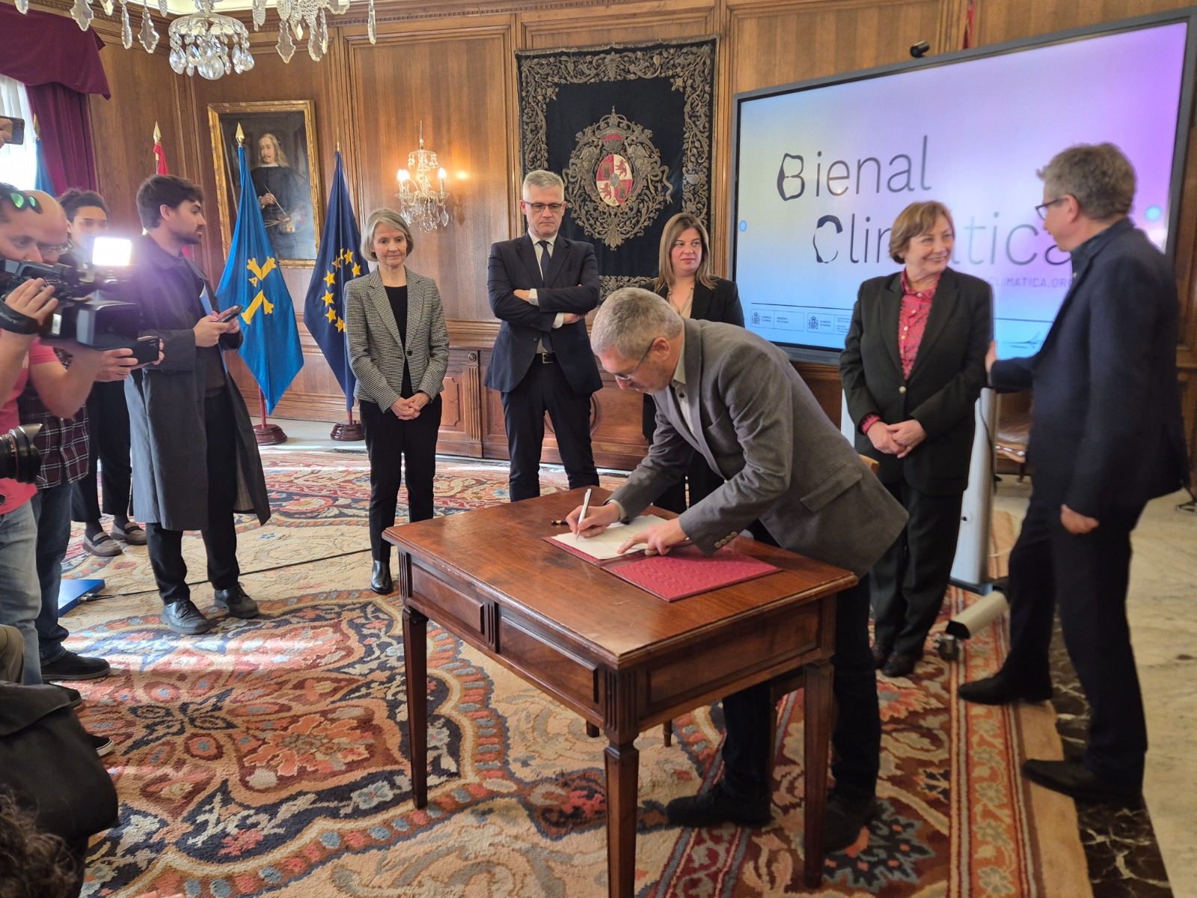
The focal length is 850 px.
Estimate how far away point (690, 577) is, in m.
1.77
